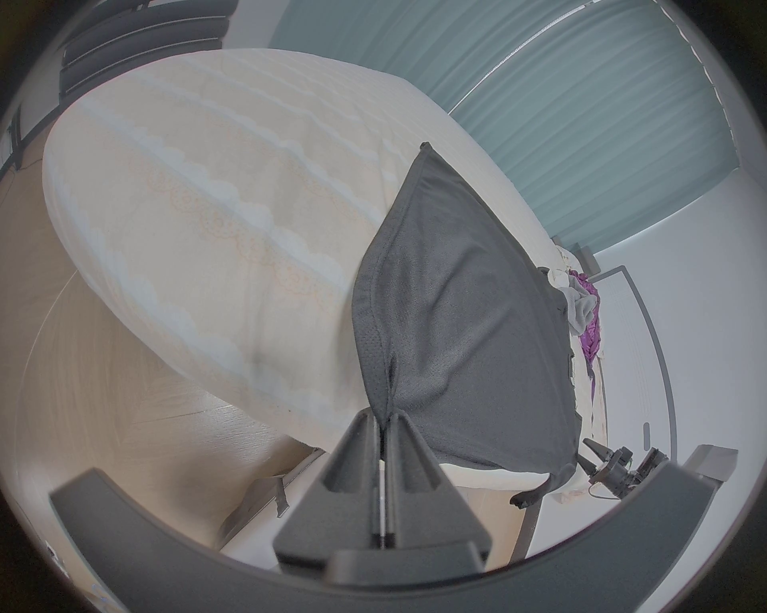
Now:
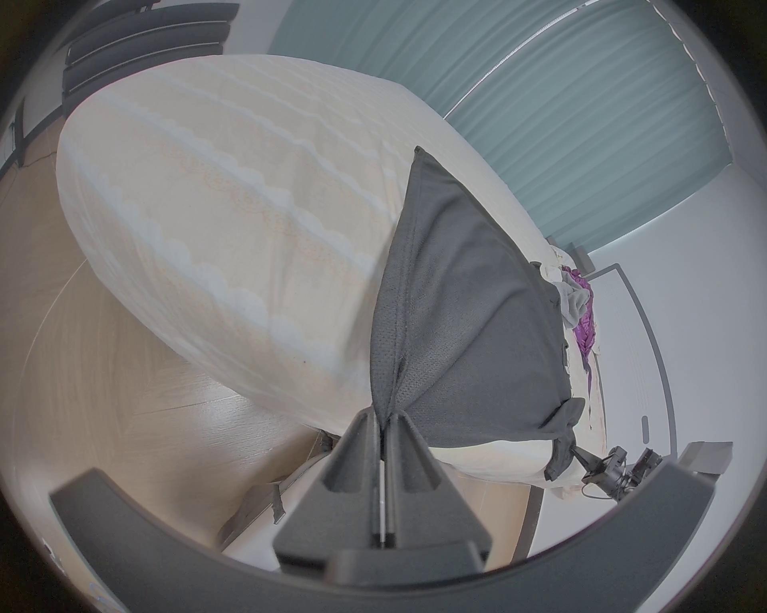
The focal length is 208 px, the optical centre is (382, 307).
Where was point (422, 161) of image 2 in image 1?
[426, 158]
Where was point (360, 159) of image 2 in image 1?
[355, 162]
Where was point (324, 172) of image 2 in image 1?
[312, 180]
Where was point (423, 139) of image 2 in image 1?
[427, 136]
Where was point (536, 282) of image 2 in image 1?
[543, 289]
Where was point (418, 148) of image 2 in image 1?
[424, 144]
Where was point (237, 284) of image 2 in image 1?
[208, 328]
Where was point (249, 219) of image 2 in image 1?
[219, 246]
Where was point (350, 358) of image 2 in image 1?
[340, 407]
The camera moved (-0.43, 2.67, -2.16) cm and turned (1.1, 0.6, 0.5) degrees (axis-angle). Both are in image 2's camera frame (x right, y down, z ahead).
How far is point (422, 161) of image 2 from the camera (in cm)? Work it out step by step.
Same point in image 1: (426, 158)
Lens distortion: too large to triangulate
Estimated depth ≈ 29.6 cm
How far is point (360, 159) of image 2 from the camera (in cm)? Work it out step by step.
Same point in image 1: (355, 162)
Lens distortion: too large to triangulate
Estimated depth ≈ 21.1 cm
